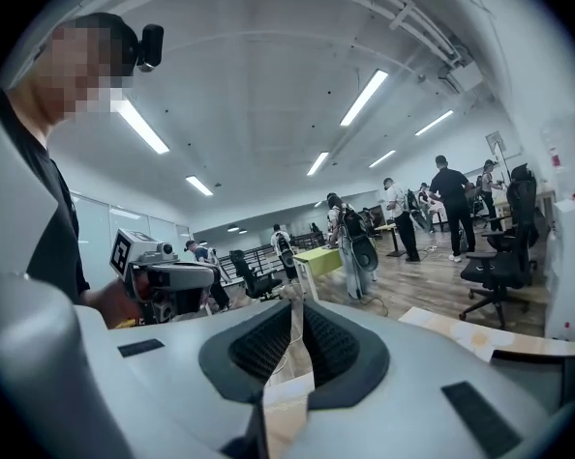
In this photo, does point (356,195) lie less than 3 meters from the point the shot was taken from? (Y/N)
N.

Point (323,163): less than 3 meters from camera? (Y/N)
N.

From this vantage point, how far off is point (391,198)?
Approximately 2.42 meters.

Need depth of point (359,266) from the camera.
Approximately 1.74 meters.

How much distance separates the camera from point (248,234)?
Approximately 5.78 meters.

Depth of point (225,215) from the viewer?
Approximately 5.02 meters.

